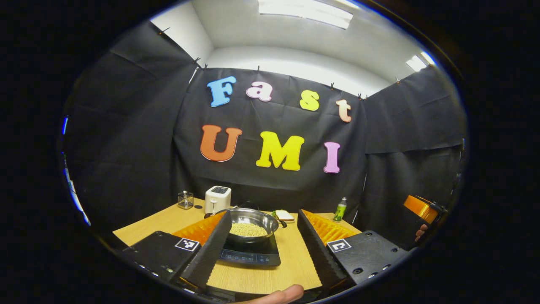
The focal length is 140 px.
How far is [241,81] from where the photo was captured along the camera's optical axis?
1.038m

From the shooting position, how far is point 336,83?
3.992 feet

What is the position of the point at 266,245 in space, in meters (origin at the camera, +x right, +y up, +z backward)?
(-0.007, -0.374, -0.375)

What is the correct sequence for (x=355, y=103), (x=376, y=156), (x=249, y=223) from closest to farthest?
(x=249, y=223), (x=376, y=156), (x=355, y=103)

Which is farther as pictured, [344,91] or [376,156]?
[344,91]

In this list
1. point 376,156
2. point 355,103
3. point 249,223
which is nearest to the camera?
point 249,223

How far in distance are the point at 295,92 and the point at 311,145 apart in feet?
1.825

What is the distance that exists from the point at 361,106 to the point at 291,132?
929 mm

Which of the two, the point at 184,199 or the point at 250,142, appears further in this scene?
the point at 250,142

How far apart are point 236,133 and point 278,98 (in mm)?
489

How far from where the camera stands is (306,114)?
1.068 metres

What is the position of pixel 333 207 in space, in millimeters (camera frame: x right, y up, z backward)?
(532, -513, -945)

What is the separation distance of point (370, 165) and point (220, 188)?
1.239m

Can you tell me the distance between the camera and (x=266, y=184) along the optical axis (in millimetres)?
957

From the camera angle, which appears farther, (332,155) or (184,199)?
(332,155)

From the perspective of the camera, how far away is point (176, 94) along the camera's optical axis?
2.643 feet

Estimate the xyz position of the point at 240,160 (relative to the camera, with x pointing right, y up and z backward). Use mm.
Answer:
(-207, -56, -958)

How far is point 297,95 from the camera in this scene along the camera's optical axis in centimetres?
108.5

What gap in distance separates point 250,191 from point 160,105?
3.259 ft

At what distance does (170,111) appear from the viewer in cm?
77.7

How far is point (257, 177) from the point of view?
0.957 m

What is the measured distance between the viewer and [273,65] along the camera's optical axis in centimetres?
138.5

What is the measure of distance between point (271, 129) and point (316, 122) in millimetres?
407
